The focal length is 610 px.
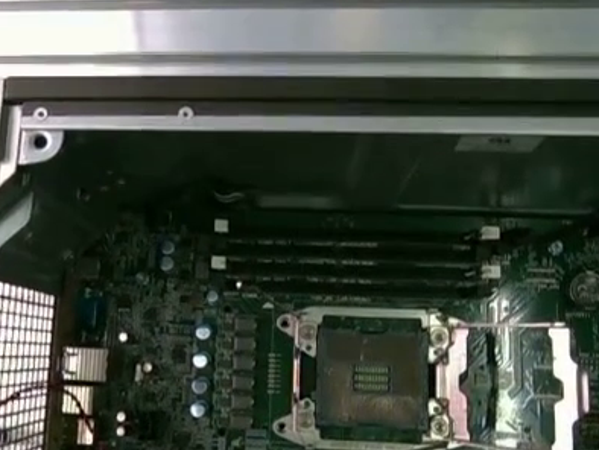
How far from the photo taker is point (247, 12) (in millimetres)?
385

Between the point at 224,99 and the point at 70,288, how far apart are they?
0.16 meters

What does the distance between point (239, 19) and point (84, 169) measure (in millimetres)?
193

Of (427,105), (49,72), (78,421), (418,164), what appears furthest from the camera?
(49,72)

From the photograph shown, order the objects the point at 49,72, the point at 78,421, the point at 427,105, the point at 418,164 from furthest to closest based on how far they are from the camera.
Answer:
1. the point at 49,72
2. the point at 78,421
3. the point at 418,164
4. the point at 427,105

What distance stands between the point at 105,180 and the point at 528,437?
0.24 m

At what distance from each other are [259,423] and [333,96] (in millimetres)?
190

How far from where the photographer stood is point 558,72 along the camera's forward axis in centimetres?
38.3

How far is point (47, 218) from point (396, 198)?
16.7 cm

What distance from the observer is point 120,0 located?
382 millimetres

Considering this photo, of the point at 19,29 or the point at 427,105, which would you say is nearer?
the point at 427,105

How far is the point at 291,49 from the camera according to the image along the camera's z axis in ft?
1.25

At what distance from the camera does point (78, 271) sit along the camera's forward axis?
0.30m

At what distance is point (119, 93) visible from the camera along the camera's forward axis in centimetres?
19.4

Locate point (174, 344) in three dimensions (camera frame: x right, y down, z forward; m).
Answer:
(-0.069, 0.065, 0.321)

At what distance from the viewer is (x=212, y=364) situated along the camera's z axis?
1.045 feet

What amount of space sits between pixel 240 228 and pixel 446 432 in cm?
15.0

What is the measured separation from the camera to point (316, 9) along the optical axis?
386mm

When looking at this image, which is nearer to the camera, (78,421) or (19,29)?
(78,421)

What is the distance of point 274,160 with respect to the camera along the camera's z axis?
23.7 centimetres

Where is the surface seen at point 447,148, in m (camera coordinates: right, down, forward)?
(0.051, -0.026, 0.216)

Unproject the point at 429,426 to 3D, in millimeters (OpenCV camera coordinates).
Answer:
(67, 104, 314)
